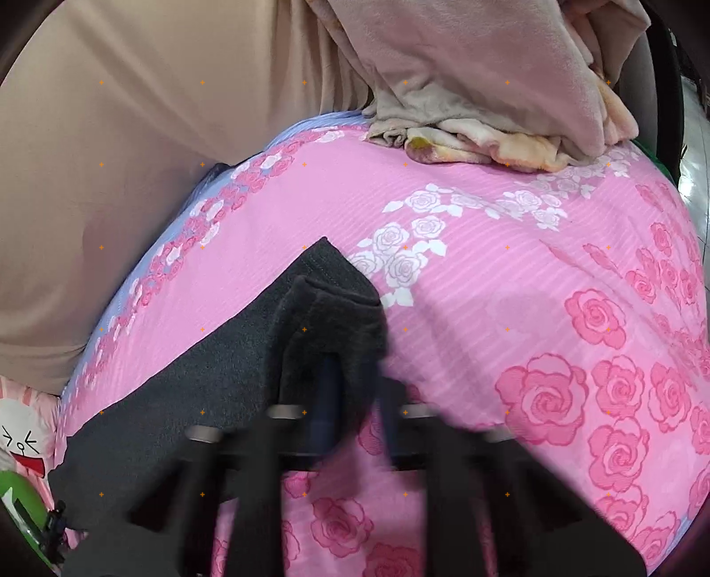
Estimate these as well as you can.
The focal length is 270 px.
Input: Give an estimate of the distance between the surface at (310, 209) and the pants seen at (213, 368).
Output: 14.6 cm
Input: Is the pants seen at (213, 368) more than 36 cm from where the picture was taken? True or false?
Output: False
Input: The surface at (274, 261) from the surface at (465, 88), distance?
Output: 24.6 cm
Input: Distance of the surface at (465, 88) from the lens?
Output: 19.8 cm
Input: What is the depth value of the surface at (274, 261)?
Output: 20.2 cm
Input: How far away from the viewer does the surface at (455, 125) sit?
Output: 22.0 cm
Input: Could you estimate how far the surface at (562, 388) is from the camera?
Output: 7.9 cm
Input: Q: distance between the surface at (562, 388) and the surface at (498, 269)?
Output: 6.5 cm
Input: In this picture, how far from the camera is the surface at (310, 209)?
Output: 21.8 cm
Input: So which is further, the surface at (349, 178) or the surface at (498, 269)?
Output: The surface at (349, 178)
